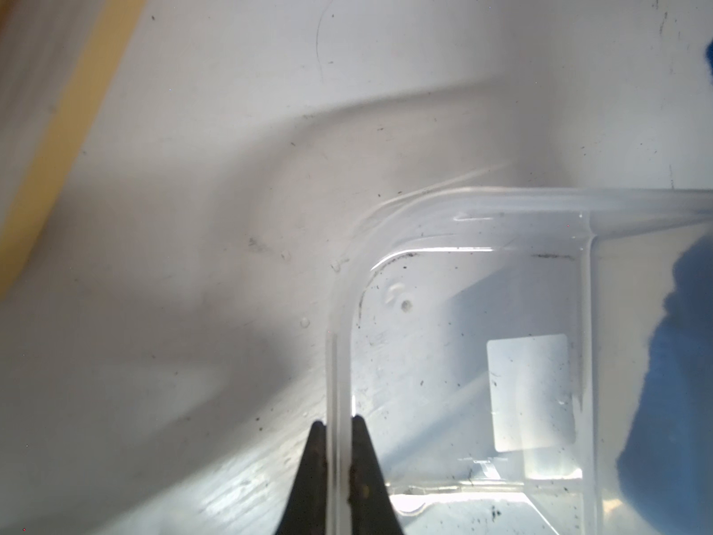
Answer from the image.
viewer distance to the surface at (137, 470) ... 9.1 cm
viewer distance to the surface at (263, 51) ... 10.5 cm
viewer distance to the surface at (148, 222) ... 9.0 cm
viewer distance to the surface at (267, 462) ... 11.1 cm
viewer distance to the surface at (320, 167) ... 11.6 cm
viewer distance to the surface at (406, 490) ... 14.2 cm
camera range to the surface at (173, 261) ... 9.3 cm
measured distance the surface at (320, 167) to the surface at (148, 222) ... 6.2 cm
